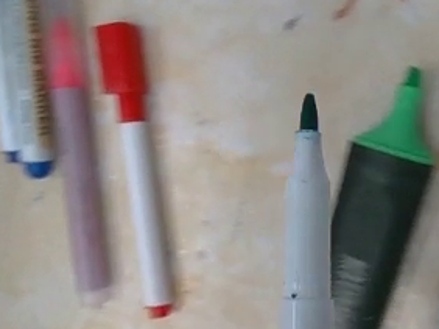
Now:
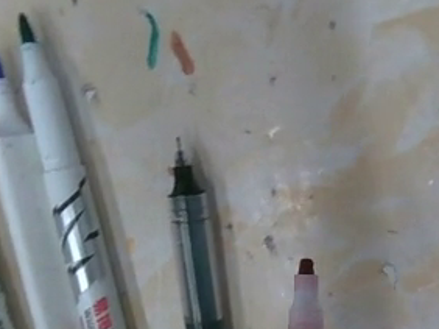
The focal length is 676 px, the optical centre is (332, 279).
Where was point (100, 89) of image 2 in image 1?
out of view
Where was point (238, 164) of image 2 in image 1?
out of view
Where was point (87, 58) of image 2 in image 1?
out of view
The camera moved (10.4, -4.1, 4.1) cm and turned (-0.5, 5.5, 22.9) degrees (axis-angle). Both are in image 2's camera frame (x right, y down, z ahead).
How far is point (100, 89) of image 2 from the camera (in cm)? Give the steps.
Match in image 1: out of view, so can't triangulate
Depth by eye ≈ 16.2 cm
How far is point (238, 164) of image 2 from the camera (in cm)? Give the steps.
Match in image 1: out of view, so can't triangulate
Depth by eye ≈ 16.2 cm
